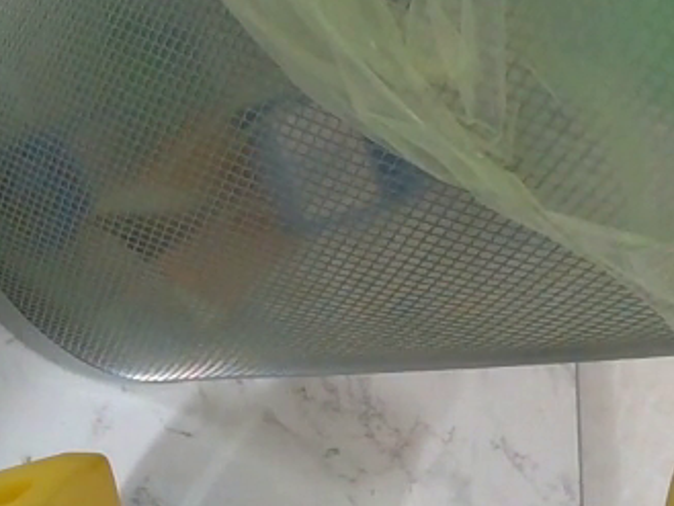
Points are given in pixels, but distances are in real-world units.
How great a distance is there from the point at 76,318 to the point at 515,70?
205mm

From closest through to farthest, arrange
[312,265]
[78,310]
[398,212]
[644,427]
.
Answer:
[398,212] < [312,265] < [78,310] < [644,427]

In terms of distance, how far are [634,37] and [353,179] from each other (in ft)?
0.266

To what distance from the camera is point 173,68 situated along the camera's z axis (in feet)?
0.726

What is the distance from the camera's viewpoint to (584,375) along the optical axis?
0.878 metres

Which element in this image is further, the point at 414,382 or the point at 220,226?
the point at 414,382

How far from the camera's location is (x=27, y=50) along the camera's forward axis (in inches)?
10.33

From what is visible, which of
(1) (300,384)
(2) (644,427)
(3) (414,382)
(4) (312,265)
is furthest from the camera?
(2) (644,427)

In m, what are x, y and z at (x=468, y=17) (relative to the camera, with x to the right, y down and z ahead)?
(0.026, -0.046, 0.157)

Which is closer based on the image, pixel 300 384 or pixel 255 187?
pixel 255 187

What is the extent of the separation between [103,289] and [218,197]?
2.99 inches

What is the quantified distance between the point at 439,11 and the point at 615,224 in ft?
0.183

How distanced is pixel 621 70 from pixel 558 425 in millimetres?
691

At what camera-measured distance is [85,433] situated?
1.137 feet

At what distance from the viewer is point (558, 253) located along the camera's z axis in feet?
0.629

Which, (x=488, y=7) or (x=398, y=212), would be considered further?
(x=398, y=212)

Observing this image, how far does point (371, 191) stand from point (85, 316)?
5.72 inches

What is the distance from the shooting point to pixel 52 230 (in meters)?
0.274

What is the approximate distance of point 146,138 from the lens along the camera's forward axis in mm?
234

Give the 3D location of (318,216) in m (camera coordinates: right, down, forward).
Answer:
(-0.005, -0.010, 0.216)

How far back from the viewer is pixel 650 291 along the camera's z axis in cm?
17.9

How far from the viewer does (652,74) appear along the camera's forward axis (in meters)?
0.144

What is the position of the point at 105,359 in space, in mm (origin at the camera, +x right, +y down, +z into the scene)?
(-92, 43, 327)
